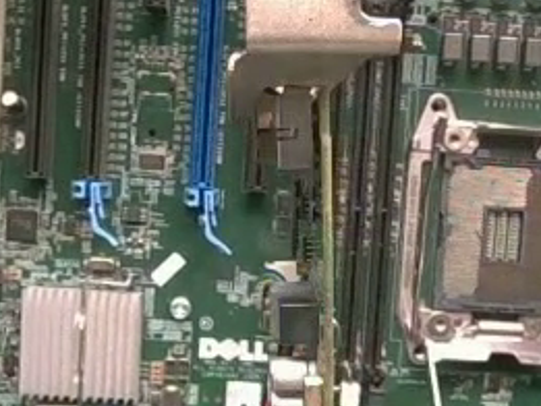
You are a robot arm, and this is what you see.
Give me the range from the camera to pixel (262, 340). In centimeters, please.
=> 31.1 centimeters
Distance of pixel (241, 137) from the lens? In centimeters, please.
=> 30.8 centimeters
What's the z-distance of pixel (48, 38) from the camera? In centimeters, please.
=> 29.7 centimeters
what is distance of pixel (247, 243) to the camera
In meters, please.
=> 0.310 meters
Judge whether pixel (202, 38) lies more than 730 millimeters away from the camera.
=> Nope
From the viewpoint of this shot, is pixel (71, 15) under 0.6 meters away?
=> Yep
